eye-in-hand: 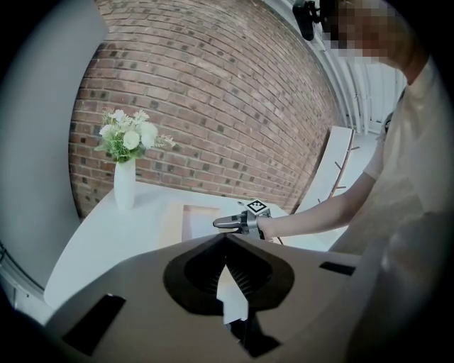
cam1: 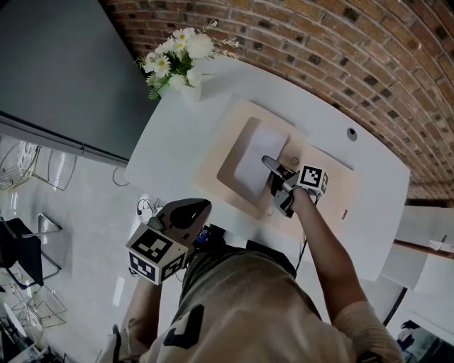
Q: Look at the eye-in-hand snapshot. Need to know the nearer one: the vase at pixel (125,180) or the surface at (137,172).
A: vase at pixel (125,180)
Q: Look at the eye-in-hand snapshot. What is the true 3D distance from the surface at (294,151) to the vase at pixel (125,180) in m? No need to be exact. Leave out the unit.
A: 1.20
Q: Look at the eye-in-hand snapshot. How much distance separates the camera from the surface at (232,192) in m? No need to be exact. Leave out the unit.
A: 0.79
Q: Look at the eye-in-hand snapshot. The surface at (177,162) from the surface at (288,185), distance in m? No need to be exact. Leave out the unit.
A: 1.09
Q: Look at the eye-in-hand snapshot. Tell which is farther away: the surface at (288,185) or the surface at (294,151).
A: surface at (288,185)
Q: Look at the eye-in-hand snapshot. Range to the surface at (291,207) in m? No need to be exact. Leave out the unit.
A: 1.32
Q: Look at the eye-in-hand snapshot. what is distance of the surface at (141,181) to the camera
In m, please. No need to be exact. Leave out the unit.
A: 0.51
